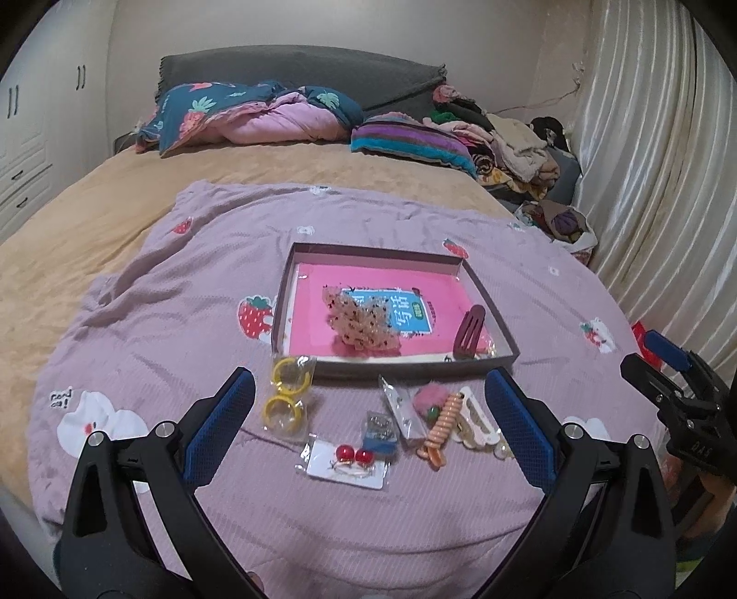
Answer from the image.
The distance from the camera to the orange spiral clip at (439, 431) is 10.0in.
Point (383, 447) sits 9.1in from the camera.
Along the optical axis, the shallow box at (295, 276) lies beyond the pink pompom at (430, 398) by 6.4in.
The scene depth at the bag at (286, 398) is 9.7in.
Measured in 3D, the distance from the pink pompom at (430, 398) to the purple blanket at (184, 300) is 13.6in.
From the dark red hair clip at (469, 332) to the spotted fabric bow at (359, 325) it is 6.5in.
Between the spotted fabric bow at (359, 325) and point (344, 183), the one that lies farther from the camera is point (344, 183).
The estimated depth of the dark red hair clip at (469, 332) from the camera is 15.3in.
